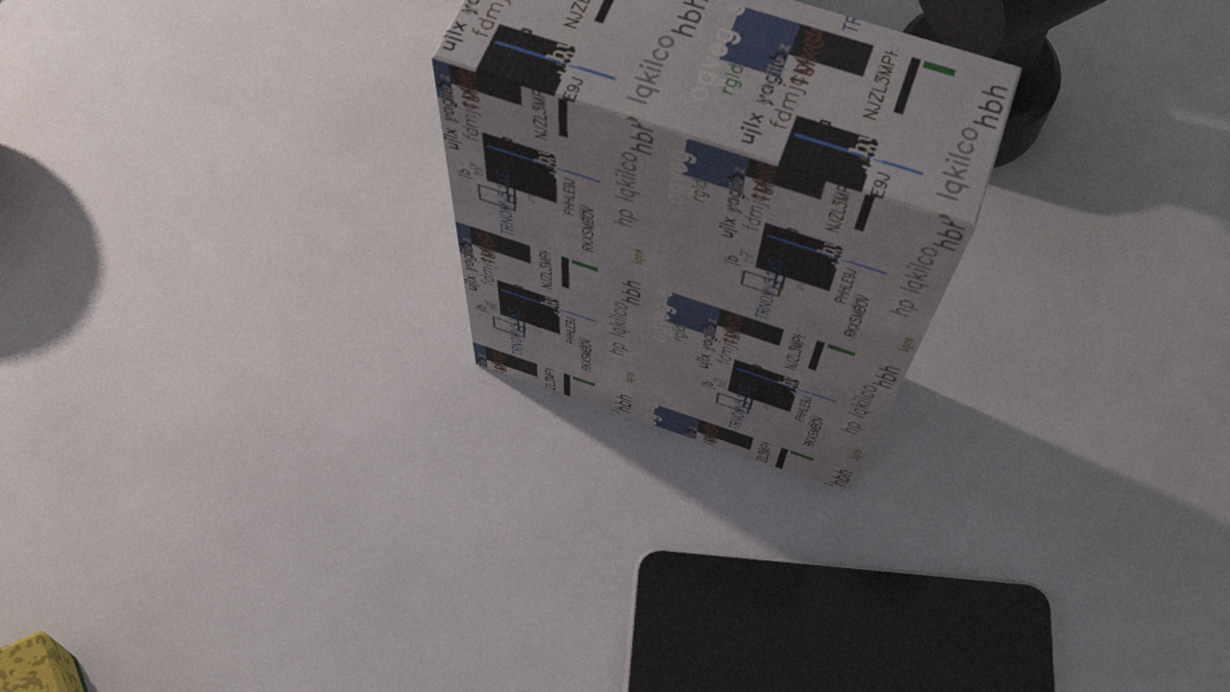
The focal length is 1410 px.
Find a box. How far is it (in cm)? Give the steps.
Position in the image: (713, 209)
Edges: (443, 134), (949, 284)
Span in the image = √((949 - 443)² + (284 - 134)²) = 528 px
Physical span ≈ 15.9 cm
Depth = focal length · physical span / span in the image = 1410 · 15.9 / 528 = 42.5 cm
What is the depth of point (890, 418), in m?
0.570
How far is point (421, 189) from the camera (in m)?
0.615
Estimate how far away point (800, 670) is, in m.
0.514
